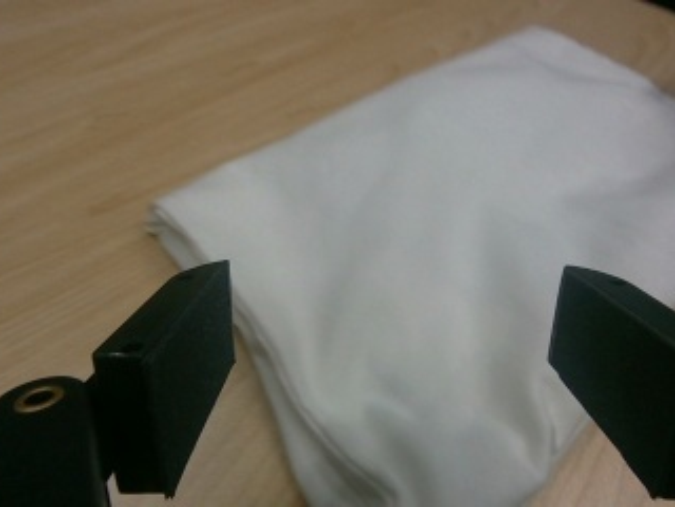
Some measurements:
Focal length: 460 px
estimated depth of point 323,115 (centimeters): 26.6
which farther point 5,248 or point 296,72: point 296,72
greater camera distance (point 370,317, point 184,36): point 184,36
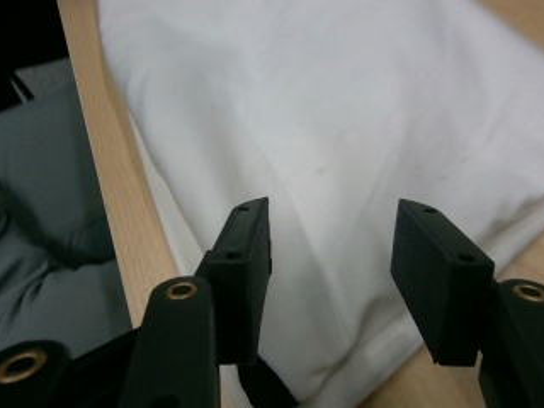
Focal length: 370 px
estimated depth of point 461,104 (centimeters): 14.9
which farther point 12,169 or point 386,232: point 12,169
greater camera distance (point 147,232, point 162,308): point 147,232
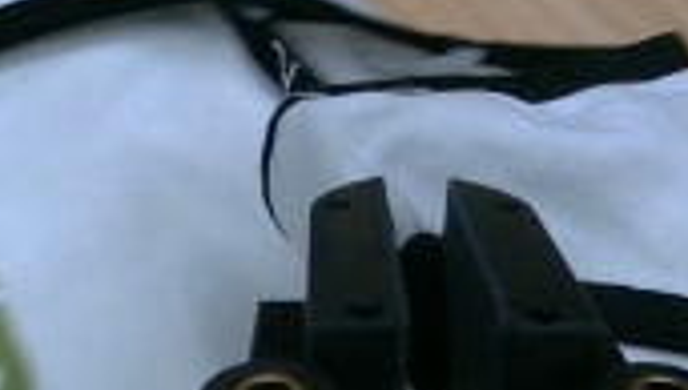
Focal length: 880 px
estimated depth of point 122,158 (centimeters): 16.4
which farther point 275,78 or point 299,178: point 275,78
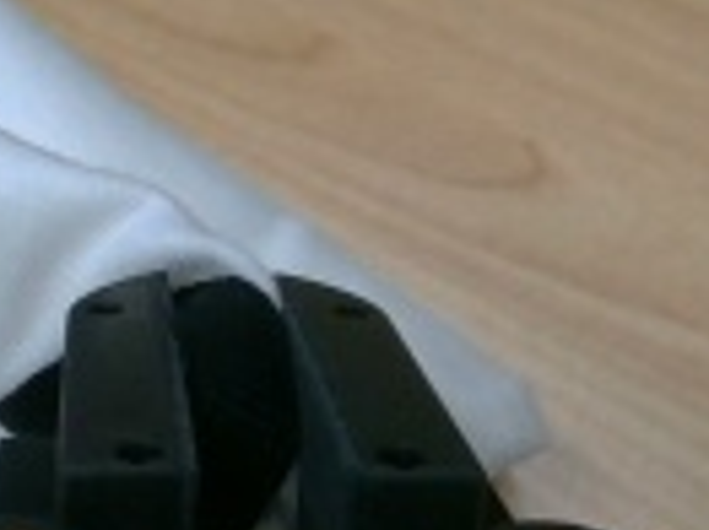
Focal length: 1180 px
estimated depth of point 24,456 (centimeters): 8.3
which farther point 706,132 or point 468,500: point 706,132
